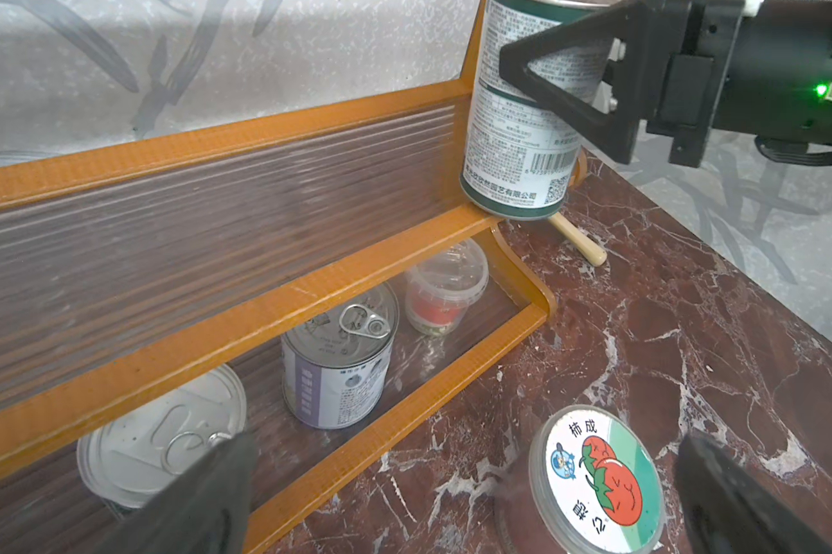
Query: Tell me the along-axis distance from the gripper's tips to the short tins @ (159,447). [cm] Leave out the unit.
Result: 8.8
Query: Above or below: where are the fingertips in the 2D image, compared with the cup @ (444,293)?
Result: below
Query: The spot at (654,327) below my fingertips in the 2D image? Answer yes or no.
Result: no
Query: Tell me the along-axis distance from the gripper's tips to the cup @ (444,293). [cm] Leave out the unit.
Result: 21.0
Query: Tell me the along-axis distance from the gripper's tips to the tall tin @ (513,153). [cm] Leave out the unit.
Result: 17.5
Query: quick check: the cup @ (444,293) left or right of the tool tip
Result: left
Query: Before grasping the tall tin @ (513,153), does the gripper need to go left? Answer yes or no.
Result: no
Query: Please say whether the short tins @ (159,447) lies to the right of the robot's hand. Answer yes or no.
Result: no
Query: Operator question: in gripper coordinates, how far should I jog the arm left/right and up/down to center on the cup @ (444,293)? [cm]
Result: left 1.2; down 11.2
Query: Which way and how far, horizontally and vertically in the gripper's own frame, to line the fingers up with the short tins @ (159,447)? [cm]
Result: left 15.7; down 11.4
